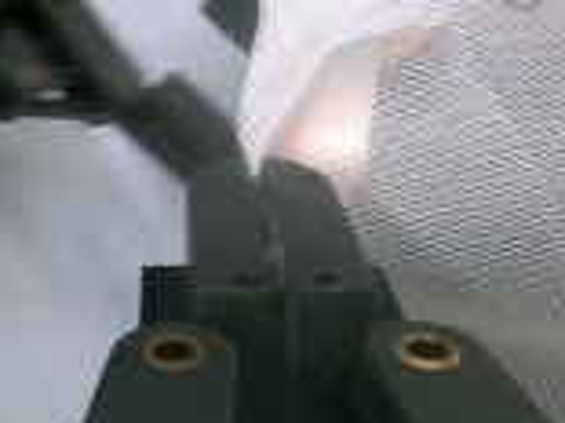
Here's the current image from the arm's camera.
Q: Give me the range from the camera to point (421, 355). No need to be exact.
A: 3 inches
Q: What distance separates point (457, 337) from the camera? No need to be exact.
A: 3 inches
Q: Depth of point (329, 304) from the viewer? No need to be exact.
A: 3 inches
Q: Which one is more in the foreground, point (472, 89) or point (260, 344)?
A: point (260, 344)
